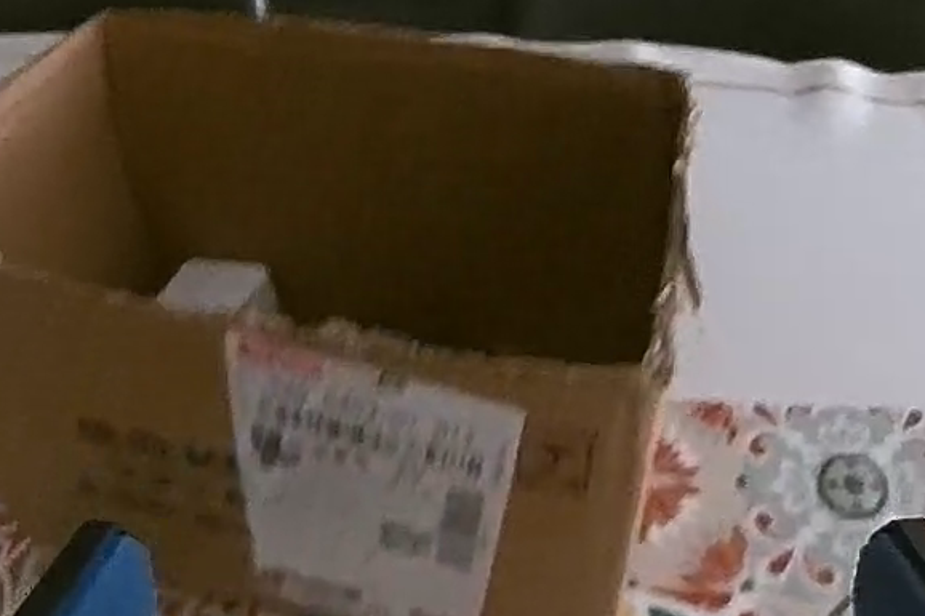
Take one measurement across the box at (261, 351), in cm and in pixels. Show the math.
Real size: about 20.6 cm
Endpoints: (210, 594), (331, 24)
Apparent size = sqrt((331 - 210)^2 + (594 - 24)^2) = 583 px
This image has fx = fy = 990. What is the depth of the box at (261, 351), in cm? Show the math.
Distance = focal length * real size / apparent size = 990 * 20.6 / 583 = 35.0 cm
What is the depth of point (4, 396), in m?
0.28
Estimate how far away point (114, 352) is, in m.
0.25
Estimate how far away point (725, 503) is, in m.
0.37
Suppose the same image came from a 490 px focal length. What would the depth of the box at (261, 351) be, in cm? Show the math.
Distance = focal length * real size / apparent size = 490 * 20.6 / 583 = 17.3 cm
